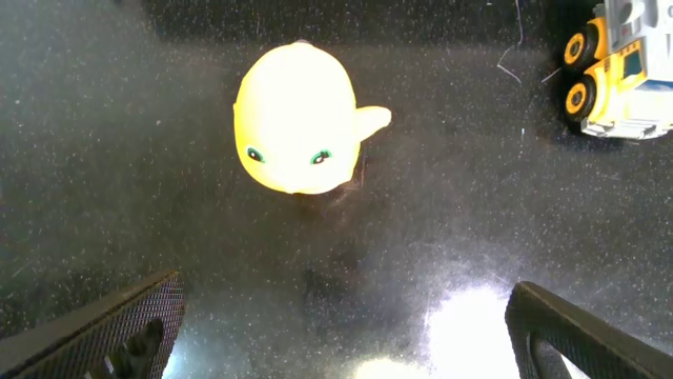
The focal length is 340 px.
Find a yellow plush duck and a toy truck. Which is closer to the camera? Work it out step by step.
Yellow plush duck: pixel (302, 127), depth ≈ 14.2 cm
Toy truck: pixel (617, 52), depth ≈ 23.1 cm
Depths: 14.2 < 23.1
Closer: yellow plush duck
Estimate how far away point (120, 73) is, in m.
0.31
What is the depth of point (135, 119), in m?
0.30
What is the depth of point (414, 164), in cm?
27.3
